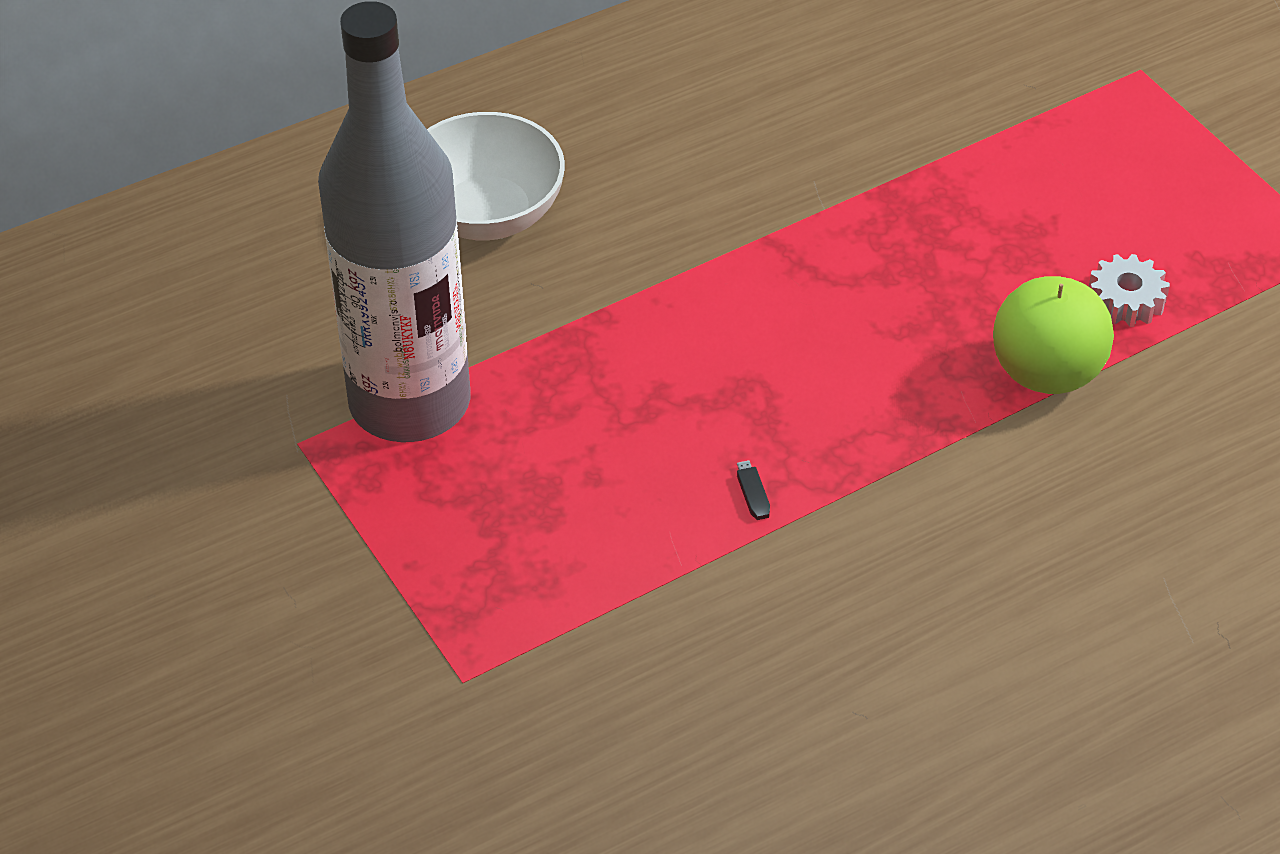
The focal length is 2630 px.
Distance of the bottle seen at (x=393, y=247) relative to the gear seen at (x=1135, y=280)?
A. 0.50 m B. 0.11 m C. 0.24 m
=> A. 0.50 m
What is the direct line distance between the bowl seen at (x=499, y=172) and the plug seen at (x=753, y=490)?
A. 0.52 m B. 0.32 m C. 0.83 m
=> B. 0.32 m
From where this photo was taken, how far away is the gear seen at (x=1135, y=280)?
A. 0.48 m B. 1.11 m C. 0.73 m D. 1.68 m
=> D. 1.68 m
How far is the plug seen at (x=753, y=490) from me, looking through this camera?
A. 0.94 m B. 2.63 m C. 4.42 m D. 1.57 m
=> D. 1.57 m
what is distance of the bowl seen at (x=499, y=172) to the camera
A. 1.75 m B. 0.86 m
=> A. 1.75 m
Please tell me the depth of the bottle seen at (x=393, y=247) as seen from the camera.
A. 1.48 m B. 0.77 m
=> A. 1.48 m
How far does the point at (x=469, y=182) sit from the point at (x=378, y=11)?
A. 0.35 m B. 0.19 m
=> A. 0.35 m
